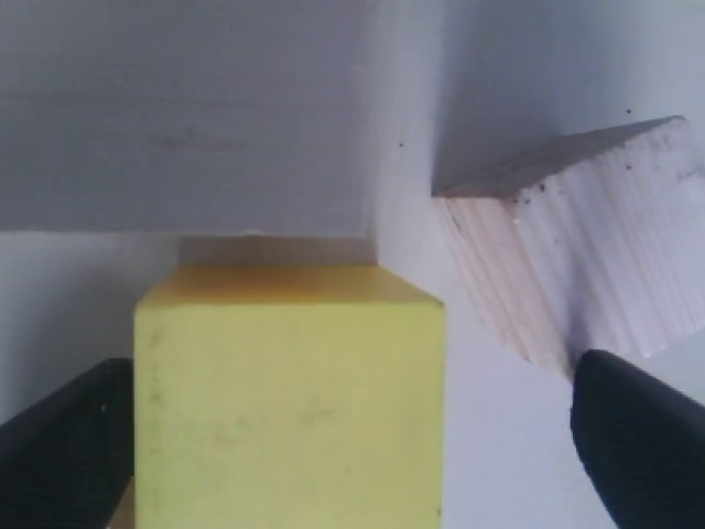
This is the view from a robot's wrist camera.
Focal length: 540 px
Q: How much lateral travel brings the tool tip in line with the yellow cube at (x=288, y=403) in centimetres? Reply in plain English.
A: 1.4 cm to the left to line up with the yellow cube at (x=288, y=403).
